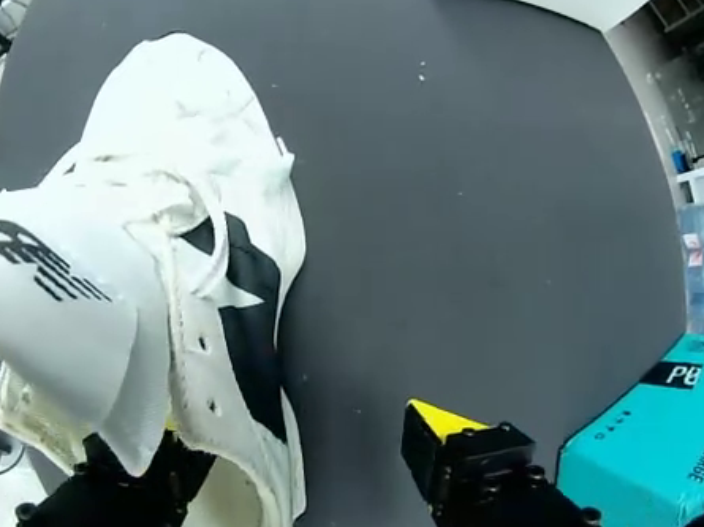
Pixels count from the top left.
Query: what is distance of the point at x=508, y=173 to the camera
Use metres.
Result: I'd estimate 0.211 metres.
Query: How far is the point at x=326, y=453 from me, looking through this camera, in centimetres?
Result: About 17.2 centimetres from the camera.
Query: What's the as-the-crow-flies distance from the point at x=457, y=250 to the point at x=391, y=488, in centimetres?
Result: Around 15.5 centimetres.
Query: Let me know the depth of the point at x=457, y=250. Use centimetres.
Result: Approximately 19.7 centimetres.
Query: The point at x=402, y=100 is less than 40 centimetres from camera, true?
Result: Yes.
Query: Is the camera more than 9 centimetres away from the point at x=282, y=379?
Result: Yes.
